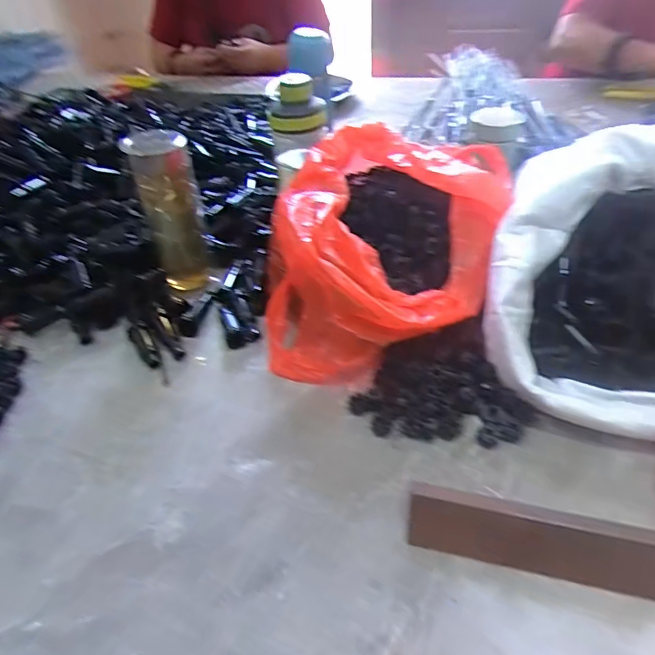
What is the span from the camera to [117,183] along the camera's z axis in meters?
0.81

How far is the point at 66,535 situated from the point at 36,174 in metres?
0.53

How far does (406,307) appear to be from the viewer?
1.529ft

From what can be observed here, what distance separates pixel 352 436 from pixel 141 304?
1.015 ft

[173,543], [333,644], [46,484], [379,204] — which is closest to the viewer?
[333,644]

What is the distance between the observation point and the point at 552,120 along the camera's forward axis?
0.88m

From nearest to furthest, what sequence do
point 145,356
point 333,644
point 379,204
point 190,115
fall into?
point 333,644
point 145,356
point 379,204
point 190,115

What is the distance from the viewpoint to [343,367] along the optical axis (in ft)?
1.59

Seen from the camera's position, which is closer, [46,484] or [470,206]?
[46,484]

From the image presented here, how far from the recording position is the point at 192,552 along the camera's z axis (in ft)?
1.23

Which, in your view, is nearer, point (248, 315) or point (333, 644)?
point (333, 644)

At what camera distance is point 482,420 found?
0.43m

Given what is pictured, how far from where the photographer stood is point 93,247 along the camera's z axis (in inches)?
23.13

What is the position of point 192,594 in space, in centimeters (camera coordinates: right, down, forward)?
(-9.5, 18.7, 35.0)

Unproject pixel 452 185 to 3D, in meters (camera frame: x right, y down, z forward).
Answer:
(0.132, -0.149, 0.528)

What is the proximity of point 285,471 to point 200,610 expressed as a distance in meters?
0.12

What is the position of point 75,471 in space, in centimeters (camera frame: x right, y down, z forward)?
(-22.2, 12.6, 44.0)

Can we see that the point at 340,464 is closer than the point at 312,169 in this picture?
Yes

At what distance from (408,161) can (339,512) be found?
383mm

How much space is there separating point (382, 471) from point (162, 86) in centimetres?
119.7

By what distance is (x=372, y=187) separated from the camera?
593 millimetres

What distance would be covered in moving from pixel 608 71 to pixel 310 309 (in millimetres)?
861

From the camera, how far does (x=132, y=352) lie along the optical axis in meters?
0.52
